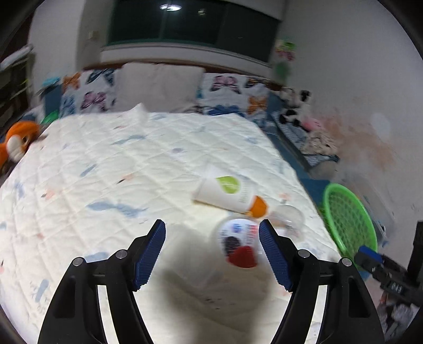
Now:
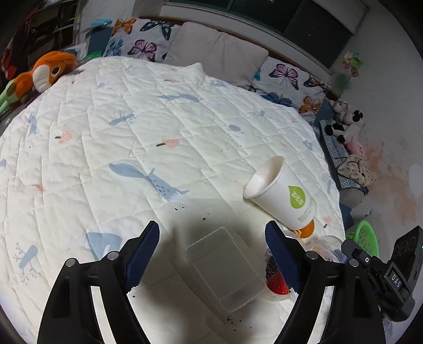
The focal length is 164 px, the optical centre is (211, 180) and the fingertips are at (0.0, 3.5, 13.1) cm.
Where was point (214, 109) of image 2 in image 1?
[158, 140]
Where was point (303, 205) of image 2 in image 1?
[239, 189]
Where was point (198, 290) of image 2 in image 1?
[173, 279]
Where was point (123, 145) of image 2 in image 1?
[94, 189]
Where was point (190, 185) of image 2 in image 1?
[148, 204]
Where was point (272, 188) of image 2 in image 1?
[205, 184]
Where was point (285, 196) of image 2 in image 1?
[216, 187]
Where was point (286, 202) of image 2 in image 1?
[220, 191]
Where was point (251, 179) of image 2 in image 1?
[197, 185]
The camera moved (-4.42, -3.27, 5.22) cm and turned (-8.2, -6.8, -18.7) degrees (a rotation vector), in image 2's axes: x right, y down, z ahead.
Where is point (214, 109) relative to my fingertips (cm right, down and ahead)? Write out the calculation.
Same point in image 1: (158, 140)
Lens distortion: too large to triangulate
Depth ≈ 30.9 cm
Right of the camera ≈ 0.6 cm
Down from the camera ≈ -14.3 cm
From the fingertips = (right, down, depth) - fingertips = (0.6, -14.3, 30.9) - (0.0, 3.5, 13.1) = (0.6, -17.8, 17.8) cm
If I closed now, would that point be between the fingertips? no
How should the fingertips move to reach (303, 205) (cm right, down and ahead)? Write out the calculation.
Same point in image 1: (239, 189)
Lens distortion: too large to triangulate
Depth ≈ 16.8 cm
Right of the camera ≈ 10.7 cm
Down from the camera ≈ 3.0 cm
From the fingertips = (right, down, depth) - fingertips = (10.7, 3.0, 16.8) - (0.0, 3.5, 13.1) = (10.7, -0.5, 3.7) cm
If I closed now, would that point be between the fingertips? no
